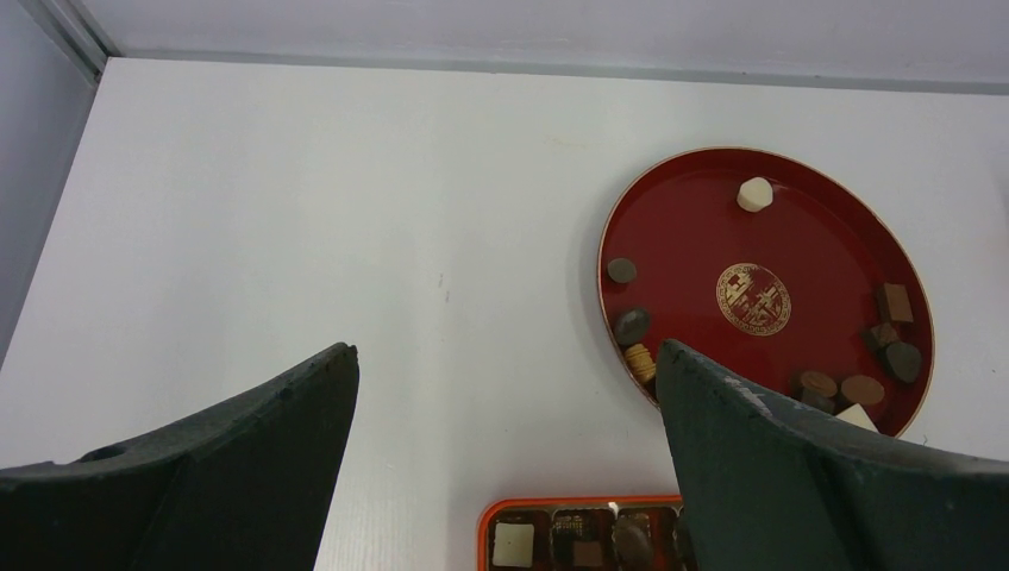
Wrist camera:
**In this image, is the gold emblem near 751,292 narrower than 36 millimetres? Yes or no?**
no

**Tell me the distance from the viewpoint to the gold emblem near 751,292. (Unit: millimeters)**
465 millimetres

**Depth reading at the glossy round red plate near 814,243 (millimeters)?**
493 millimetres

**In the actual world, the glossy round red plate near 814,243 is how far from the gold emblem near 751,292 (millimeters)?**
92 millimetres

